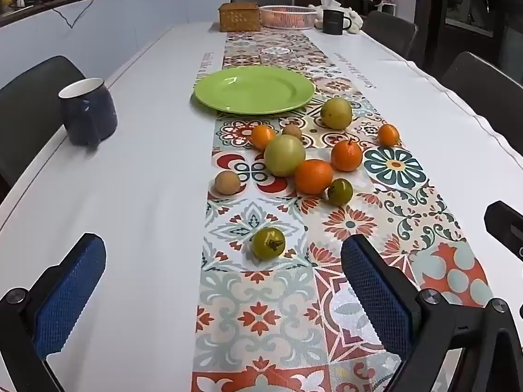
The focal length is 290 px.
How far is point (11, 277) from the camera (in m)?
0.22
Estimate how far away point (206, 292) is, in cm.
21.8
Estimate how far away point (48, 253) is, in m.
0.25
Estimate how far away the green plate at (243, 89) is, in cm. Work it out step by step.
Physical span ≈ 21.6 cm
Edges: (195, 88), (314, 92)
Apparent span = √((314 - 195)² + (92 - 88)²) = 119 px
Depth = focal length · physical span / apparent span = 290 · 21.6 / 119 = 52.6 cm
